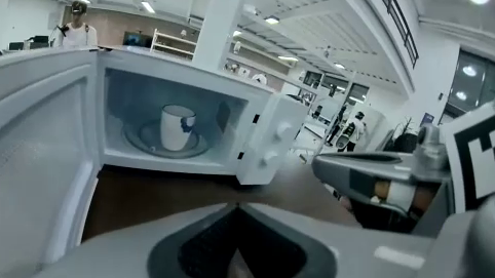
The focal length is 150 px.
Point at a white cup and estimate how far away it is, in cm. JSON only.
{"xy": [179, 126], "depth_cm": 31.3}
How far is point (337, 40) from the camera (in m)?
2.871
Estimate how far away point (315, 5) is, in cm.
189.1
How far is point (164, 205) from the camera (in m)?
0.260
